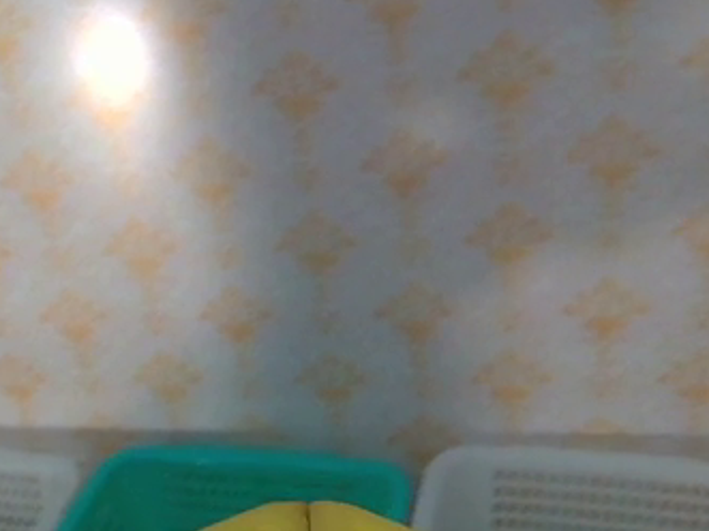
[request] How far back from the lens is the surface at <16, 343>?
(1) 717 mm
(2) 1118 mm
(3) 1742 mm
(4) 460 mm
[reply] 1
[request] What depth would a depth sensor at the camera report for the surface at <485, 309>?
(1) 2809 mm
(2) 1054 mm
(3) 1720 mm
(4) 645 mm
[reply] 4
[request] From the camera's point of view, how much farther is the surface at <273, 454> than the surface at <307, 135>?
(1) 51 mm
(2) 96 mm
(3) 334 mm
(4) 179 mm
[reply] 2
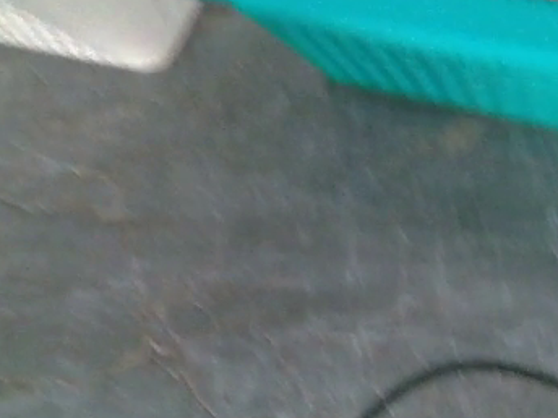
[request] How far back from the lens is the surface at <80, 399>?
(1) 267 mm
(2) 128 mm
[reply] 1
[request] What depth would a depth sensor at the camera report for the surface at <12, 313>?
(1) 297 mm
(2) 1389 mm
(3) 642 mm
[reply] 1
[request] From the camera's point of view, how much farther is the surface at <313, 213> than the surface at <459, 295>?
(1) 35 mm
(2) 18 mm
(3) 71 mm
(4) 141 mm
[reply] 1
